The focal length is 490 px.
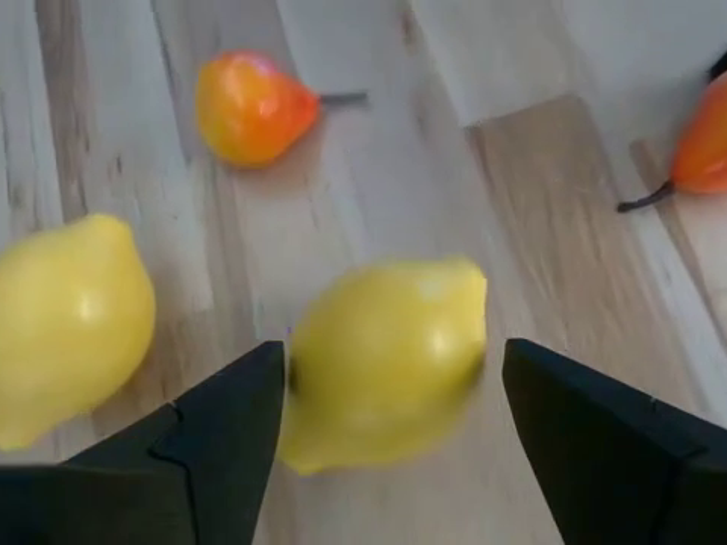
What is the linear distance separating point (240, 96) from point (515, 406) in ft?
0.349

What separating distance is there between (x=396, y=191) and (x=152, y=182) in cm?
8.0

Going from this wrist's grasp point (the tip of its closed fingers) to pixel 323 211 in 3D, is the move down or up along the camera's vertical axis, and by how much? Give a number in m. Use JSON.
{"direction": "up", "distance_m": 0.038}

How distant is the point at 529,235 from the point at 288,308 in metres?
0.074

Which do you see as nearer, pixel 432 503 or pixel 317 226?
pixel 432 503

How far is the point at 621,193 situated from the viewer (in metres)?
0.144

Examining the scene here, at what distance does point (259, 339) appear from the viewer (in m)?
0.144

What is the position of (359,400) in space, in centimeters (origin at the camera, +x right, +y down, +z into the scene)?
(-0.1, 2.5, 9.6)

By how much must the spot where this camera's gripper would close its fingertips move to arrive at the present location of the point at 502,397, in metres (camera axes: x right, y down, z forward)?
(0.028, 0.015, 0.025)

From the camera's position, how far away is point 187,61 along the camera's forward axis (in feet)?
0.562

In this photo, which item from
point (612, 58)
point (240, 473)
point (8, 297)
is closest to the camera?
point (240, 473)

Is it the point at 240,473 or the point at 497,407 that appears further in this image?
the point at 497,407

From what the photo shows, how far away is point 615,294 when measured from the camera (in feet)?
0.451

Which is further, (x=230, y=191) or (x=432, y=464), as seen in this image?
(x=230, y=191)

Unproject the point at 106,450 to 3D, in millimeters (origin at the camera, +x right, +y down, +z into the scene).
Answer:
(-32, 22, 60)

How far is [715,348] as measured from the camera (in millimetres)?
131

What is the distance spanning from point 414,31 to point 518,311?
0.325 ft

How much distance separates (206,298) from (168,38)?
9.8 centimetres

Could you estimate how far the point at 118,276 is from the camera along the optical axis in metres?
0.126

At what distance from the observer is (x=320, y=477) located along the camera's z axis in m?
0.133

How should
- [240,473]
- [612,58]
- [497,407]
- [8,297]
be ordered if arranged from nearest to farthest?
[240,473] < [8,297] < [497,407] < [612,58]

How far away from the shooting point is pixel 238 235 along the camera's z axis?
153 millimetres

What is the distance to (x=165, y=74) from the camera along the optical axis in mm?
171

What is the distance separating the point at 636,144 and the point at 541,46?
0.044 meters

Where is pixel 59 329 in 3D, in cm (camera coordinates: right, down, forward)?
(-7.2, 1.3, 11.4)

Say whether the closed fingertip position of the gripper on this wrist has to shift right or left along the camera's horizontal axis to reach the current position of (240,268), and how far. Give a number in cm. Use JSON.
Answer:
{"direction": "left", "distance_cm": 4.7}

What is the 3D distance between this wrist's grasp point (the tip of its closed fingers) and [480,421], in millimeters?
39
